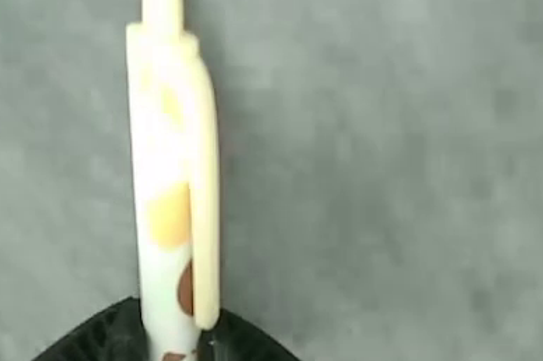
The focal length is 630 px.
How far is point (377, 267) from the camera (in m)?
0.12
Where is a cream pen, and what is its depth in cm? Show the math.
Position in the image: (167, 168)
Opposite edges: (139, 255), (219, 250)
Apparent size = √((219 − 139)² + (255 − 250)²) = 80 px
Physical size ≈ 1.4 cm
Distance from the camera = focal length × physical size / apparent size = 630 × 1.4 / 80 = 11.0 cm
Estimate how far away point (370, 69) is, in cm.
10.2
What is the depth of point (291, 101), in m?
0.10
